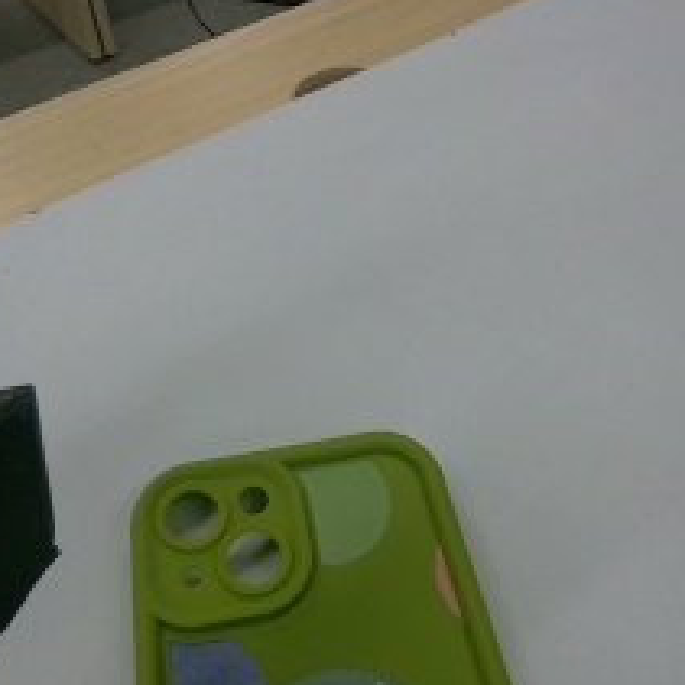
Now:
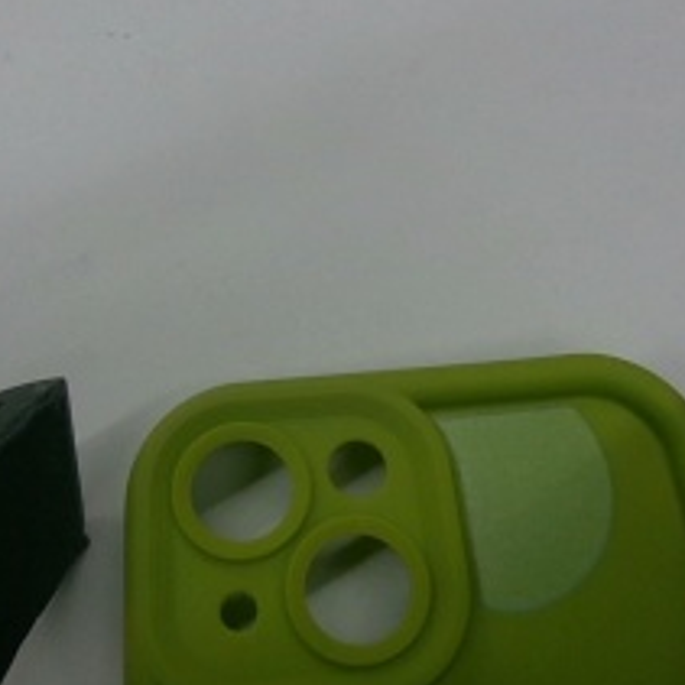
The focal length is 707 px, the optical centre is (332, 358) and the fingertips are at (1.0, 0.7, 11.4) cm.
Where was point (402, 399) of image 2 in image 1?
[276, 463]
